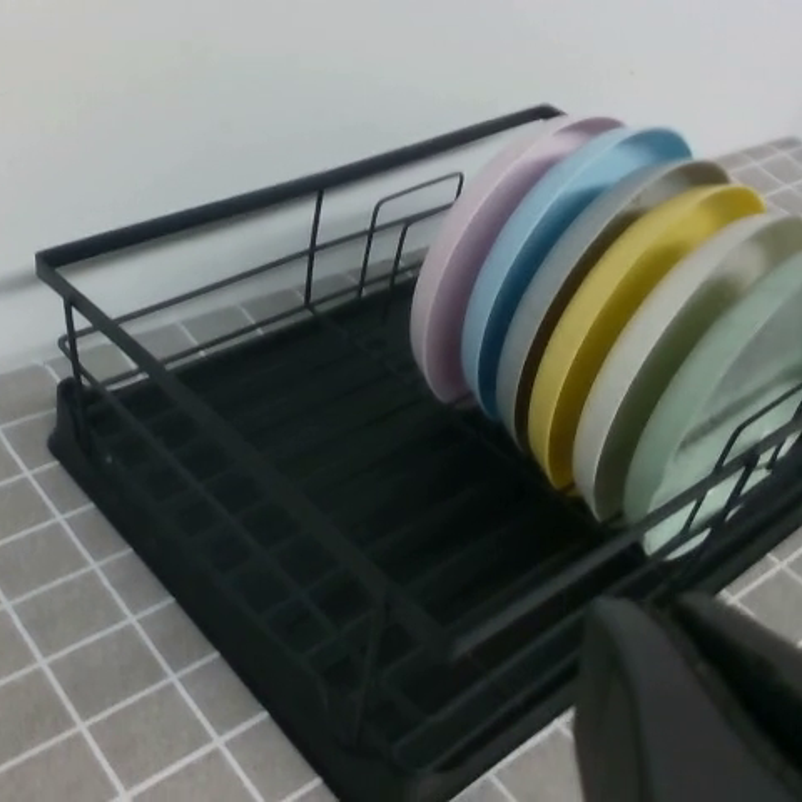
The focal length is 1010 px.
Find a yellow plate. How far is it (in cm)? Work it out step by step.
Pixel: (685, 221)
Edges: (530, 447), (716, 185)
Apparent size = √((716 - 530)² + (447 - 185)²) = 321 px
Real size ≈ 15.6 cm
Depth = focal length × real size / apparent size = 1010 × 15.6 / 321 = 49.1 cm
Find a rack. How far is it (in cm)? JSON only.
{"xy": [448, 655], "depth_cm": 35.2}
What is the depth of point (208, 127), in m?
0.589
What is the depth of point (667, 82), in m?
0.821
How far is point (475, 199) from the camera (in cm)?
55.1
